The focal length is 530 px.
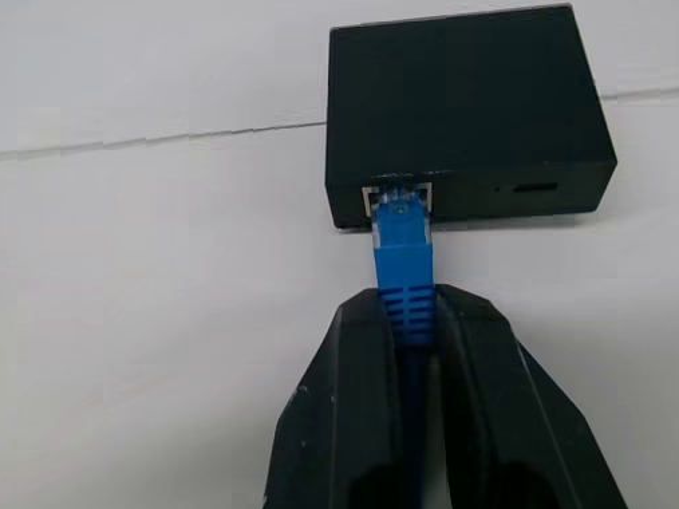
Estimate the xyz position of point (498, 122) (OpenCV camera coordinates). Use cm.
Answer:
(3.0, -2.5, 10.0)

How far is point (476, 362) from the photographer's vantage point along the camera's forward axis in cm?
6.8

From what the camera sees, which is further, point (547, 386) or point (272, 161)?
point (272, 161)

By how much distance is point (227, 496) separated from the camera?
0.311 ft

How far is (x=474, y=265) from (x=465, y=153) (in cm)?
2.5

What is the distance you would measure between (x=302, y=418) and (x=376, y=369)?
0.037ft

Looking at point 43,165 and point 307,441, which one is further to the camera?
point 43,165

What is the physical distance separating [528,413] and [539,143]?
0.179 ft

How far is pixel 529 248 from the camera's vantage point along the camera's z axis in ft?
0.365

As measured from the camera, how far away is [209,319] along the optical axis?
11.2cm

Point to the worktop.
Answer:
(134, 378)

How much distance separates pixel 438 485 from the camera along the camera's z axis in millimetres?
87

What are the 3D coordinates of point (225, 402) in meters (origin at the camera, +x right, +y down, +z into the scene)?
(-0.022, 0.029, 0.103)

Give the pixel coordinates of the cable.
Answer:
(403, 288)

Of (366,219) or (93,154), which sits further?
(93,154)

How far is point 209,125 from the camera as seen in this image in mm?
145

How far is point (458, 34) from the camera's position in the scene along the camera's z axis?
112 millimetres

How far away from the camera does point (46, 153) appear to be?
147 millimetres

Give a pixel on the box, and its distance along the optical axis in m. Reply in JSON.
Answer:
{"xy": [464, 107], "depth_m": 0.103}

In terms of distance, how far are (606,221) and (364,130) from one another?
0.056 meters
